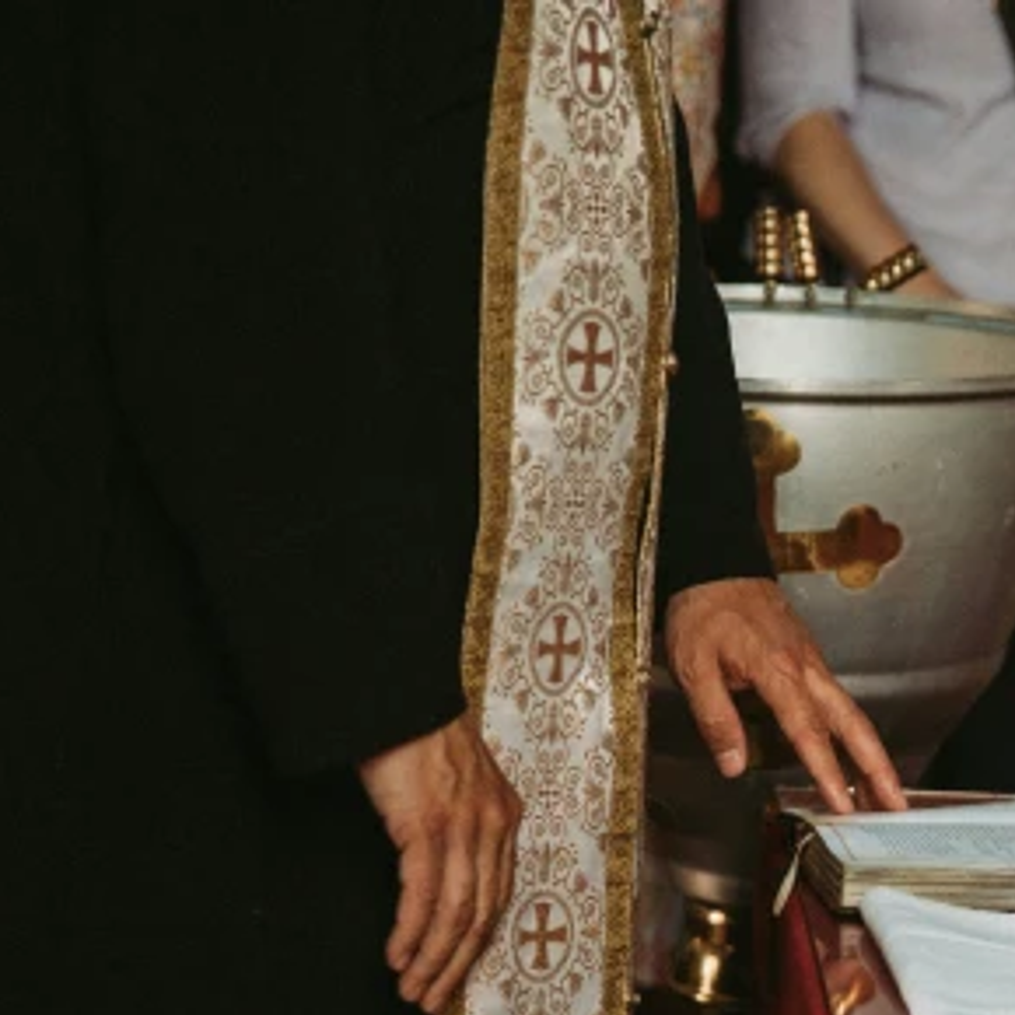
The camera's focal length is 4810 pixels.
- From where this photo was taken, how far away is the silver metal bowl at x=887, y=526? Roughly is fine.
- Approx. 131 inches
